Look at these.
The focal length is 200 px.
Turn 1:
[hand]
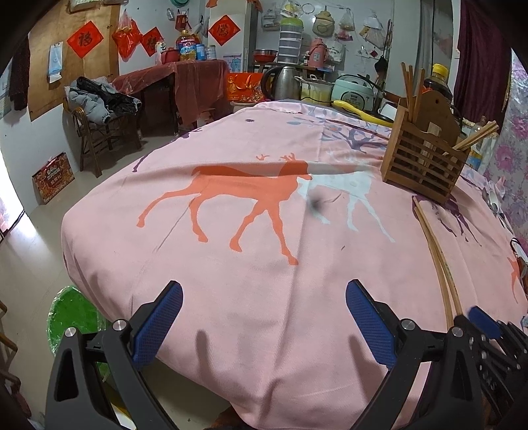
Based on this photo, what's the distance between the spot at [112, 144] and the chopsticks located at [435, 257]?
2.456 metres.
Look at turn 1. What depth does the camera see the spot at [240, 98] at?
1.778 metres.
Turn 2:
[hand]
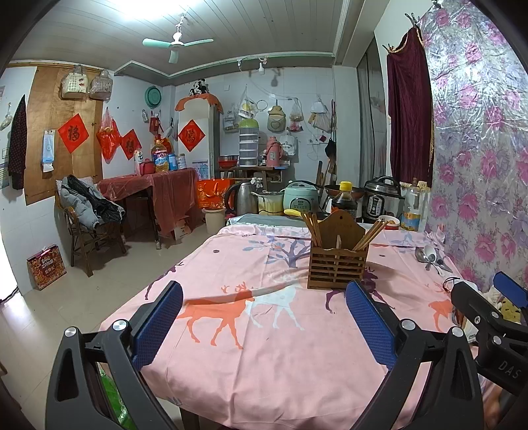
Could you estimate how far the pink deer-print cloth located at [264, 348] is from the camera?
0.325 metres.
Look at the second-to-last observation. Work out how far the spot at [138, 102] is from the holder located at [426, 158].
1.838 metres.
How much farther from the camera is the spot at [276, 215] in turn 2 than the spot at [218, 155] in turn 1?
0.844 metres.
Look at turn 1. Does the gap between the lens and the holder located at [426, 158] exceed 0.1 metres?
Yep.
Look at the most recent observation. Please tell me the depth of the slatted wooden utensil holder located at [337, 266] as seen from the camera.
0.476 metres.
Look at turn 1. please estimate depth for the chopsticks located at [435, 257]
0.185 metres.
